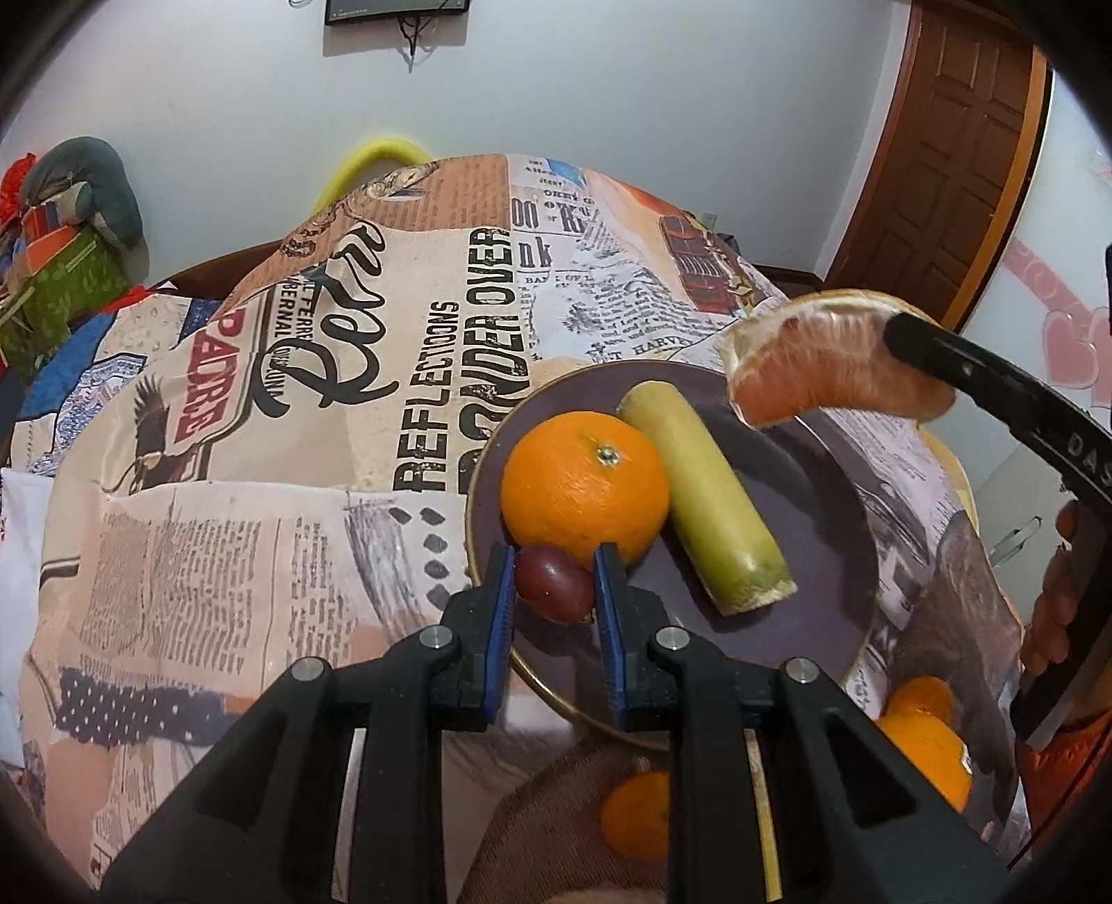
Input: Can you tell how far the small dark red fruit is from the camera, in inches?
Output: 4.3 inches.
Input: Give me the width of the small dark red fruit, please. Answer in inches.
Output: 0.7 inches.
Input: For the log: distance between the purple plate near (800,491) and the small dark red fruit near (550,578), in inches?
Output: 6.1 inches.
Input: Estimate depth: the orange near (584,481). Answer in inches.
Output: 5.5 inches.
